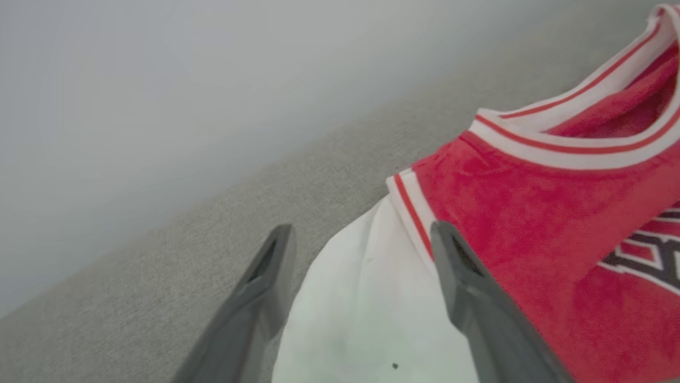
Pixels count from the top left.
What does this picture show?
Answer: Two dark gripper fingers reach toward a red sleeveless top with white and red trim, which lies with a white item on a grey surface.
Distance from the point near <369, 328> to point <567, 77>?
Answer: Just about 25.5cm.
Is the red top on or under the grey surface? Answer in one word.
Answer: On
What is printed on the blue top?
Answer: The top is red, with black and white printing.
